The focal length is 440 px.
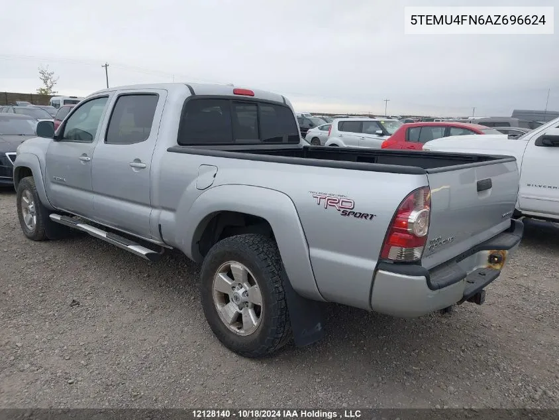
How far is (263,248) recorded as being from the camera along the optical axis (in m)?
2.83

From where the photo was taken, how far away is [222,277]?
308cm

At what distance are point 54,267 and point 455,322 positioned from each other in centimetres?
398

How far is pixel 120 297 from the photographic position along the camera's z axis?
401 centimetres

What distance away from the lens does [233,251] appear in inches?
116

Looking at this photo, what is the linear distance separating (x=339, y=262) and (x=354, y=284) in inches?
5.5

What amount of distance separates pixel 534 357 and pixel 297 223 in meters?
2.06

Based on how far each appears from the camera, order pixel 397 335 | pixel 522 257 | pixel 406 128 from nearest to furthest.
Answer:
pixel 397 335 → pixel 522 257 → pixel 406 128

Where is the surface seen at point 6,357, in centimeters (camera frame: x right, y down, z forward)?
(-187, 101, 302)

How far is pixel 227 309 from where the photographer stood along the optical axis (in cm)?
311

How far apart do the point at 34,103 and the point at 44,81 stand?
25.0 meters

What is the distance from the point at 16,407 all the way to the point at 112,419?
0.58 metres

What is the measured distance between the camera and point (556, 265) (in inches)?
199

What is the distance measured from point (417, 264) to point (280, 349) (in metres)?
1.23

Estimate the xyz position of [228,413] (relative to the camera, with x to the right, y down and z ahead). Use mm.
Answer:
(-296, 1175, 2541)

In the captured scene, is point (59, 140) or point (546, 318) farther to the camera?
point (59, 140)

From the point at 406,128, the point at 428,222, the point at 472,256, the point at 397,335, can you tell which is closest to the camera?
the point at 428,222

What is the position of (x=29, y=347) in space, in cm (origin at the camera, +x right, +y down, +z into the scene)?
(-179, 98, 315)

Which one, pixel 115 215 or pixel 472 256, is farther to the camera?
pixel 115 215

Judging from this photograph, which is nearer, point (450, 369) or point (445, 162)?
point (450, 369)

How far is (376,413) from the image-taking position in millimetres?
2550

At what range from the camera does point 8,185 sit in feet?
28.8

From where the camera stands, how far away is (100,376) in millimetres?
2845
